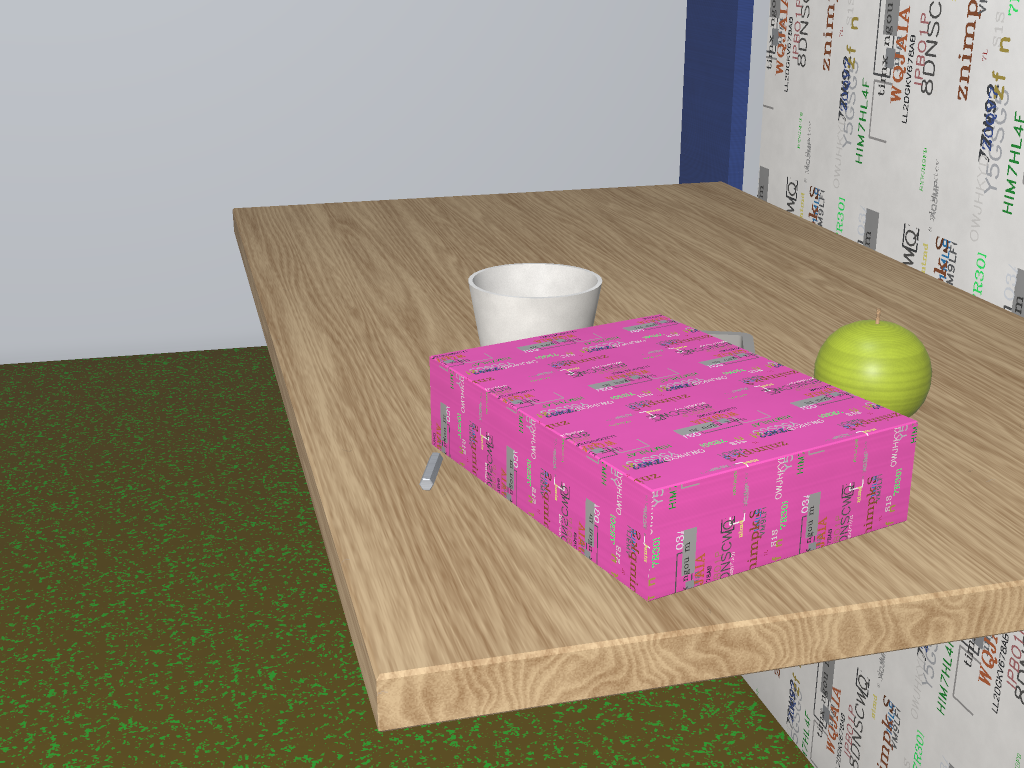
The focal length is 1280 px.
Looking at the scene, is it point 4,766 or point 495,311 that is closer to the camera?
point 495,311

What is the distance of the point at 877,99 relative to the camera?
1.354 meters

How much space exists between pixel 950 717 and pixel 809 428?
0.787 m

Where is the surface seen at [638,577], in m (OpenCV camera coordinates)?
(0.062, 0.094, 0.622)

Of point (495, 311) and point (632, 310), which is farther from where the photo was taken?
point (632, 310)

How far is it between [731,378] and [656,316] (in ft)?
0.420

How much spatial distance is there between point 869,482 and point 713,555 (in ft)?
0.344

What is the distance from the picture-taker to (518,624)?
60.0 cm

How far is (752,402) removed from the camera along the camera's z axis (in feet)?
2.322

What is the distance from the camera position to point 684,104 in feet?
9.092

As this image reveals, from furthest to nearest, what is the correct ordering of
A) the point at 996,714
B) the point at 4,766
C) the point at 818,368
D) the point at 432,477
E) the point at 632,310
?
the point at 4,766 > the point at 996,714 > the point at 632,310 > the point at 818,368 > the point at 432,477

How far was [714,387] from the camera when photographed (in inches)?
28.76

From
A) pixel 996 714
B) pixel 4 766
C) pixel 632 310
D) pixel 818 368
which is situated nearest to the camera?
pixel 818 368

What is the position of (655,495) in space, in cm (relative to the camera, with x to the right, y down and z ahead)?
(6.7, 5.2, 60.0)

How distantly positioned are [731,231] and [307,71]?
6.385 feet

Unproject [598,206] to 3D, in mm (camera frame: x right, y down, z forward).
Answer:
(100, -205, 1478)

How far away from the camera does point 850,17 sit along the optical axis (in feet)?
4.565

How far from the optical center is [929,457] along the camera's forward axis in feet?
2.579

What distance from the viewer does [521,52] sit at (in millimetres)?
3167

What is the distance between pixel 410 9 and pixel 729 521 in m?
2.650

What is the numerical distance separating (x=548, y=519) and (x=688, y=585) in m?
0.094

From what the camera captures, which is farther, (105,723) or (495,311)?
(105,723)

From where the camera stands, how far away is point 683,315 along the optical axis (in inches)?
42.10
